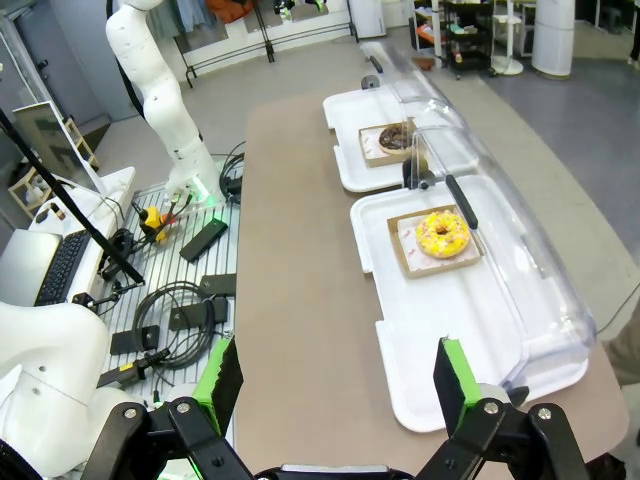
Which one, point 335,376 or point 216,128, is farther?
point 216,128

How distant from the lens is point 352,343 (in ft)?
1.821

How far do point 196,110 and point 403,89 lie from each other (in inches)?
125.97

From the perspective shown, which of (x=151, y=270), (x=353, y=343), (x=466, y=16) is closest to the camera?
(x=353, y=343)

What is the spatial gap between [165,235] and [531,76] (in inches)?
128.39

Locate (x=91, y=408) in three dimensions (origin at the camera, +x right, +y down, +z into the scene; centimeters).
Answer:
(-33.1, 23.0, 41.3)

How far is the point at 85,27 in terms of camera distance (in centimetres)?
278.0

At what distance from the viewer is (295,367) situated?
549 mm

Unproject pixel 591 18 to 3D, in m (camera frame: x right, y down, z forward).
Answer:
(3.122, -2.658, 2.673)

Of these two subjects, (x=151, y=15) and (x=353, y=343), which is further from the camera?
(x=151, y=15)

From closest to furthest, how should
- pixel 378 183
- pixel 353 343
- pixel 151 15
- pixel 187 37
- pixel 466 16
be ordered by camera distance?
pixel 353 343 < pixel 378 183 < pixel 466 16 < pixel 151 15 < pixel 187 37

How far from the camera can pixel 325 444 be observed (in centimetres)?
46.0

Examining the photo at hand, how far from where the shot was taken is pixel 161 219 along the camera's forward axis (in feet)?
3.359

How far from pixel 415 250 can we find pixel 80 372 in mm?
568

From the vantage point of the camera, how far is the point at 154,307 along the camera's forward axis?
87.0cm

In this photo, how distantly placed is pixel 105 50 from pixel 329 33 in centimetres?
268.9

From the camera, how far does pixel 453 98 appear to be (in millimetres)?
2552

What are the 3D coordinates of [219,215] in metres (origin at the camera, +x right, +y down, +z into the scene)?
(-0.302, -0.100, 1.050)

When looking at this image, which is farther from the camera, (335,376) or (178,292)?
(178,292)

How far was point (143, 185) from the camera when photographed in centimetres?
260.4

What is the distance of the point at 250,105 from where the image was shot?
3.109 m

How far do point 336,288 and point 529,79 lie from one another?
3.138m

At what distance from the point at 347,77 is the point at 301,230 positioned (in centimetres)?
283.9
